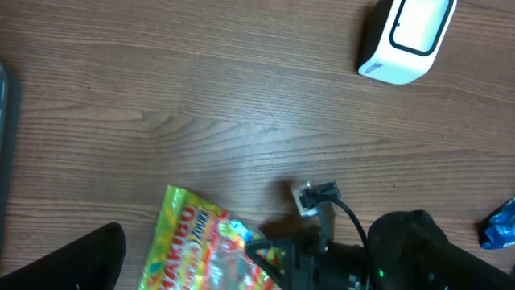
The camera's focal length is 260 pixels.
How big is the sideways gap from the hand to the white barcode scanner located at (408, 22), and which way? right: 7.8 inches
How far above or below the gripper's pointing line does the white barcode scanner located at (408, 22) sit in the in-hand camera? up: 2.7 inches
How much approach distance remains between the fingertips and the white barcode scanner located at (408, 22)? 12.2 inches
